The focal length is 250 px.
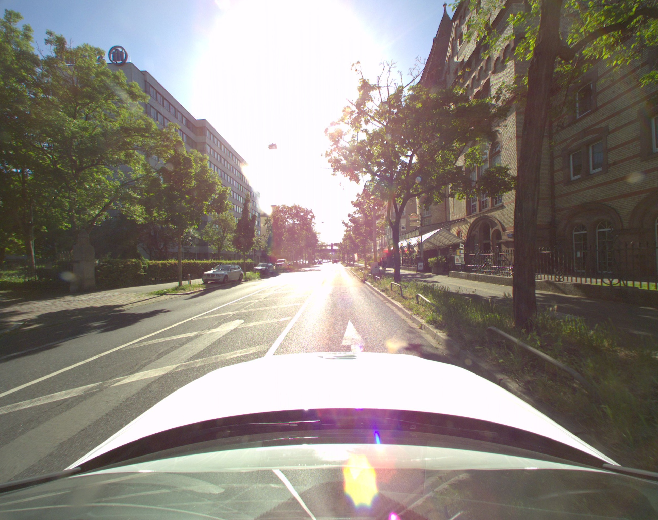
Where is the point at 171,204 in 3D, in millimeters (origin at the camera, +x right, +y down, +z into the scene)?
(-8814, -2929, 13426)

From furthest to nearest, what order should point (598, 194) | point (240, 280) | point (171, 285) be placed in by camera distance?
point (240, 280)
point (171, 285)
point (598, 194)

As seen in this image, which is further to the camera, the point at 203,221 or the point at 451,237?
the point at 451,237

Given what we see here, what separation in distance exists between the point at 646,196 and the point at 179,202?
22066 millimetres

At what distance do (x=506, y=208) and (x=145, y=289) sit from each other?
73.7ft

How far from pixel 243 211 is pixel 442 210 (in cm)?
2212

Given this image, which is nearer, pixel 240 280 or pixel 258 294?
pixel 258 294

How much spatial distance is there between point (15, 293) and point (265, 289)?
37.5 feet

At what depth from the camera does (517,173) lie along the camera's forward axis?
3933mm

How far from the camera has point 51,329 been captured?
6401mm

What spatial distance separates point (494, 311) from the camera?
16.5ft

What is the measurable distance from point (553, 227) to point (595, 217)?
1.92 m

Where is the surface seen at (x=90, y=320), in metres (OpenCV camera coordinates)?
(-7.26, 1.82, 7.35)

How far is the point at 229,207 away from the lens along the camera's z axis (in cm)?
1630

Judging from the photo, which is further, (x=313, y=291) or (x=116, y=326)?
(x=313, y=291)

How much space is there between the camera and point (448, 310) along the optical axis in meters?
5.23

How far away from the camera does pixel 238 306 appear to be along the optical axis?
27.1 feet

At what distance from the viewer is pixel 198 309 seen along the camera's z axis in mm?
8313

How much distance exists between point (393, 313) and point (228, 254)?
70.9 metres

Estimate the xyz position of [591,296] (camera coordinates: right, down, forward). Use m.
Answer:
(6.99, 1.01, 6.66)

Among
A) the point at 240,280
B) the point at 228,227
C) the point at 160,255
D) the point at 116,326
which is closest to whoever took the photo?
the point at 116,326

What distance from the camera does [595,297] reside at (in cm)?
656

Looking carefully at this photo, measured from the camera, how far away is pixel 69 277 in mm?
13233
